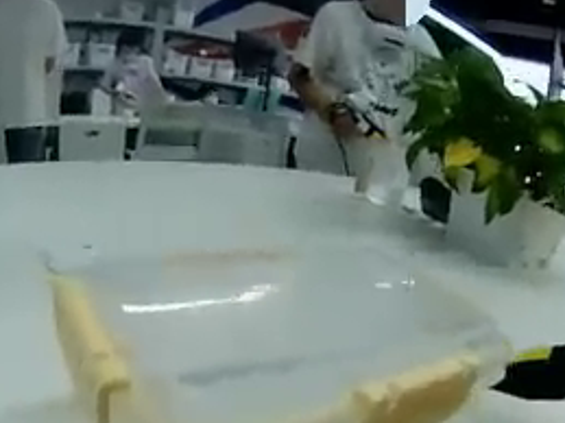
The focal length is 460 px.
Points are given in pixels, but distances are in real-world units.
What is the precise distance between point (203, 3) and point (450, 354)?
6.030 m

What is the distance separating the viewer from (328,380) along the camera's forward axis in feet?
0.398

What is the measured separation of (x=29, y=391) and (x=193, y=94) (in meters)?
5.619

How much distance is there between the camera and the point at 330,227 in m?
0.632

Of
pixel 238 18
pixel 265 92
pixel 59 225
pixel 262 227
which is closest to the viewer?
pixel 59 225

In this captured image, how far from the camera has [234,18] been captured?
18.678 ft

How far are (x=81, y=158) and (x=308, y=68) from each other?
166.2 cm

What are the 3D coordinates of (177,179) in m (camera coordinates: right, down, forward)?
(-0.182, -0.059, 0.805)

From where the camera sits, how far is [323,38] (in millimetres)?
1489

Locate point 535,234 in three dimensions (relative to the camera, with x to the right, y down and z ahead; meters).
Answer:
(0.381, 0.011, 0.624)

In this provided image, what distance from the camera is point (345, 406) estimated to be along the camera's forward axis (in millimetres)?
113

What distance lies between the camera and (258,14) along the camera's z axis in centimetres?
585.2

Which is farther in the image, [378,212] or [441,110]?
[378,212]

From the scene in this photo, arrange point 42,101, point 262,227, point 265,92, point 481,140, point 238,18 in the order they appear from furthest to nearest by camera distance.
point 238,18
point 265,92
point 42,101
point 481,140
point 262,227

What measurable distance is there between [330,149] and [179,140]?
1.645m

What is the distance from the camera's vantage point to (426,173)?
0.924 metres

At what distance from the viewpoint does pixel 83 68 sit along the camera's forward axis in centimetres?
470.1

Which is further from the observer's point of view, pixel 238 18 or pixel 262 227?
pixel 238 18

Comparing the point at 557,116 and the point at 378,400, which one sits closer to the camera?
the point at 378,400

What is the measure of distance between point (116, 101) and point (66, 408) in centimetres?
412.6

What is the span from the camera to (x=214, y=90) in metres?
5.658

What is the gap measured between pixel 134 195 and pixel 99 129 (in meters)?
2.204

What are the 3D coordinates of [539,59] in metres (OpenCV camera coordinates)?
(3.317, -2.179, 5.127)
